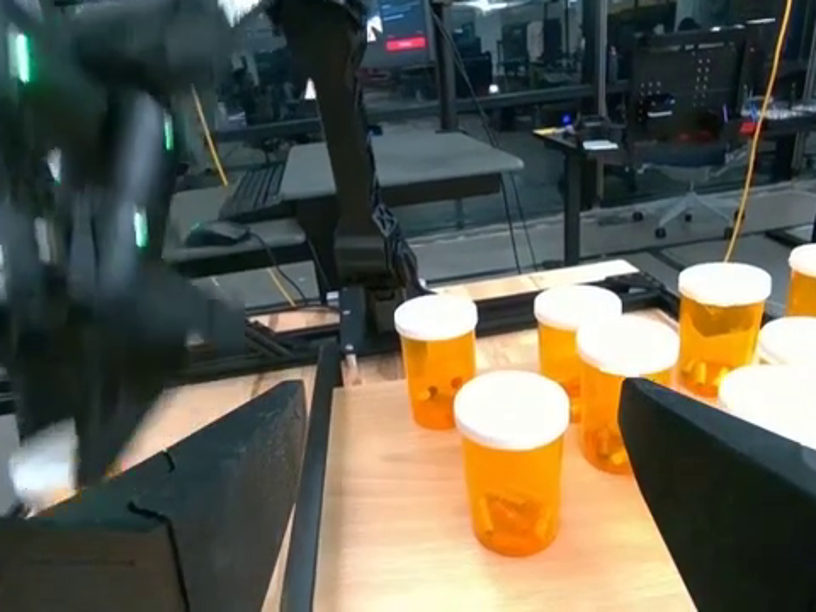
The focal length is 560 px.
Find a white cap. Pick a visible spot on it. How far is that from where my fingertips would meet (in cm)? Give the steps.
Where the fingertips would meet: pixel (472, 400), depth: about 10.9 cm
White cap: pixel (512, 405), depth: about 22.0 cm
Ahead = object depth - fingertip depth = 22.0 - 10.9 = 11.1 cm
Right of the fingertips: about 2.6 cm
Down from the fingertips: about 2.1 cm
Distance = sqrt(ahead^2 + right^2 + down^2) = sqrt(11.1^2 + 2.6^2 + 2.1^2) = 11.6 cm
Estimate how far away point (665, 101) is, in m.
2.25
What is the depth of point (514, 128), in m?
3.55
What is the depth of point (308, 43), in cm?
53.8
